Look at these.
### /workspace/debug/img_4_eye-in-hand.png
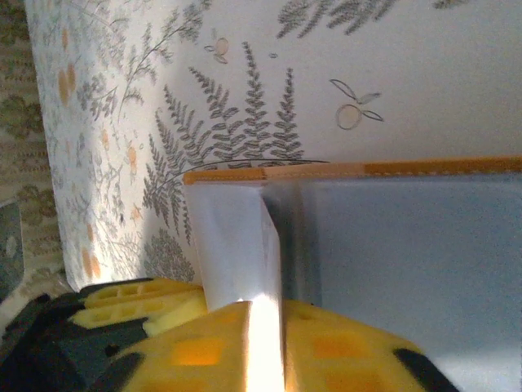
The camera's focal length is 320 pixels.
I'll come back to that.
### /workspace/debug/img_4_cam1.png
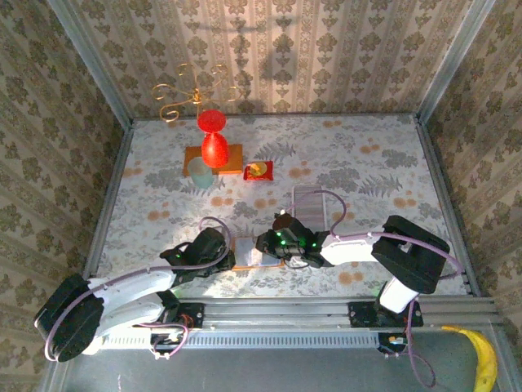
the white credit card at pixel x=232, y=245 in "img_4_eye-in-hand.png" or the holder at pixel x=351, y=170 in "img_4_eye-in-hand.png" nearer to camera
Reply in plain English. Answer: Of the white credit card at pixel x=232, y=245 in "img_4_eye-in-hand.png" and the holder at pixel x=351, y=170 in "img_4_eye-in-hand.png", the camera is closer to the holder.
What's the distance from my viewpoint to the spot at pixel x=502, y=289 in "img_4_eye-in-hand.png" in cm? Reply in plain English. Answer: From the lens, the spot at pixel x=502, y=289 in "img_4_eye-in-hand.png" is about 6.9 cm away.
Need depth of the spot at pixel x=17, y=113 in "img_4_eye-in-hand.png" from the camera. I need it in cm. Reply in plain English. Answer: The spot at pixel x=17, y=113 in "img_4_eye-in-hand.png" lies at roughly 49.4 cm from the camera.
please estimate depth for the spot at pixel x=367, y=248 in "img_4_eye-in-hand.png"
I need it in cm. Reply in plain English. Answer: The distance between the lens and the spot at pixel x=367, y=248 in "img_4_eye-in-hand.png" is 9.2 cm.
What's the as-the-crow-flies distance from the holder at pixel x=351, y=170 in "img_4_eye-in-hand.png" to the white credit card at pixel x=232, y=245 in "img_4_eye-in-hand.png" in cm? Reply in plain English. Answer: A string stretched from the holder at pixel x=351, y=170 in "img_4_eye-in-hand.png" to the white credit card at pixel x=232, y=245 in "img_4_eye-in-hand.png" would measure 6.4 cm.
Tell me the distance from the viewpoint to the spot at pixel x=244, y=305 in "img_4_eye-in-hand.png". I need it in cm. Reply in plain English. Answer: Relative to the camera, the spot at pixel x=244, y=305 in "img_4_eye-in-hand.png" sits at a depth of 8.6 cm.
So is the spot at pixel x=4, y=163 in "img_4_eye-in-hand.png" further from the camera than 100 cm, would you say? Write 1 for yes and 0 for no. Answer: 0
